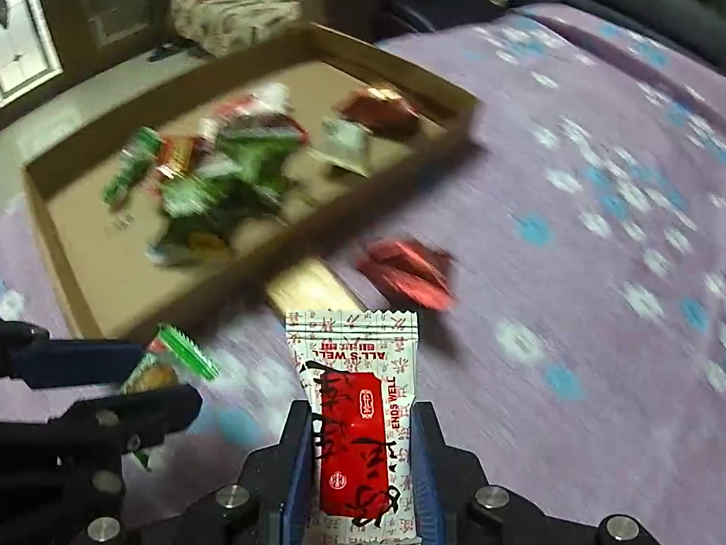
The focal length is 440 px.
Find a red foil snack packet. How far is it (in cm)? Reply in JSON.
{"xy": [408, 271], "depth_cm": 20.1}
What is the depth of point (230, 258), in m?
0.205
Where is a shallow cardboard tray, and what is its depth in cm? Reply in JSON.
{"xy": [105, 280], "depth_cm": 23.3}
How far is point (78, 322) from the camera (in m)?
0.181
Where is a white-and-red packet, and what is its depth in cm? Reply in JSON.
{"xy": [357, 364], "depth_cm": 12.2}
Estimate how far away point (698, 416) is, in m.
0.184
